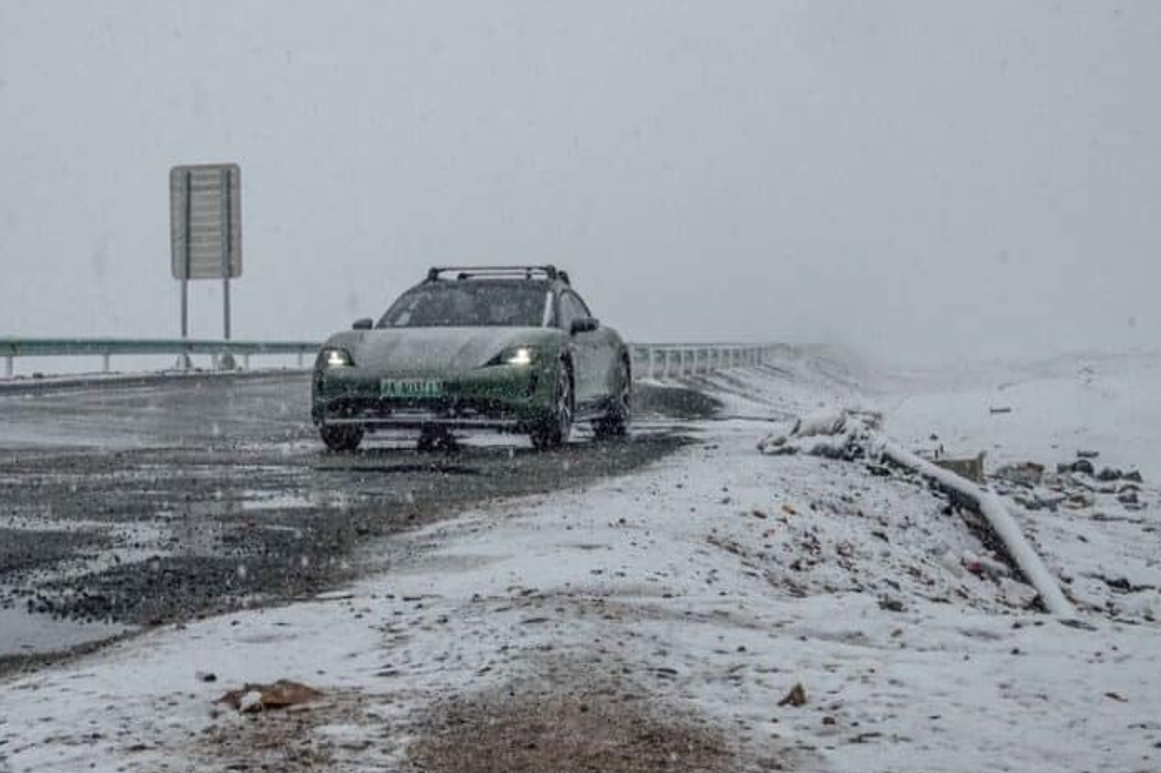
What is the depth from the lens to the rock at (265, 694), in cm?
372.5
